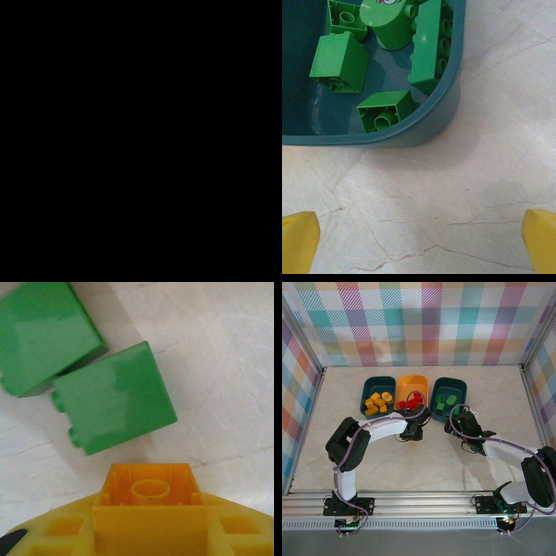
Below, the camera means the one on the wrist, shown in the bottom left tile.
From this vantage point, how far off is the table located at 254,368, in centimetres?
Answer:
Approx. 9.2 cm
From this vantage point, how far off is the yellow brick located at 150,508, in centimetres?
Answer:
Approx. 6.0 cm
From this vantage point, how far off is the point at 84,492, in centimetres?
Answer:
Approx. 10.7 cm
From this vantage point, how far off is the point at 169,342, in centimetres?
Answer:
Approx. 9.2 cm
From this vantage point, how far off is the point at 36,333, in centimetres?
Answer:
Approx. 8.0 cm
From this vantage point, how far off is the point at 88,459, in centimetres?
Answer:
Approx. 10.4 cm
